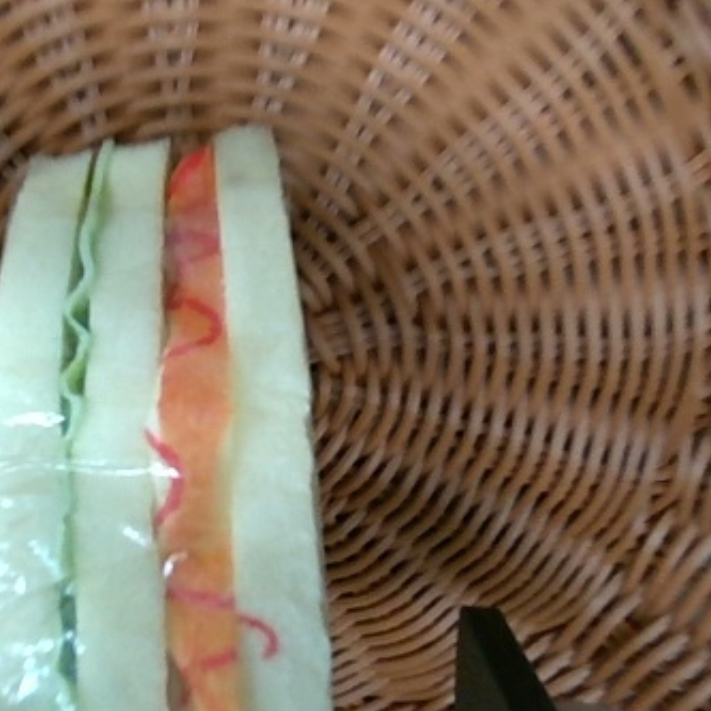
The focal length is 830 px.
* **lateral and vertical end effector move to the basket at <615, 261> (millimetres):** 82 to the right and 69 up
* **camera range to the basket at <615, 261> (millimetres):** 173
* **fingertip-to-sandwich at <152, 513> lateral offset (millimetres):** 6 to the left
* **the sandwich at <152, 513> vertical alignment error from the tool axis, hand camera (millimetres):** 38 up
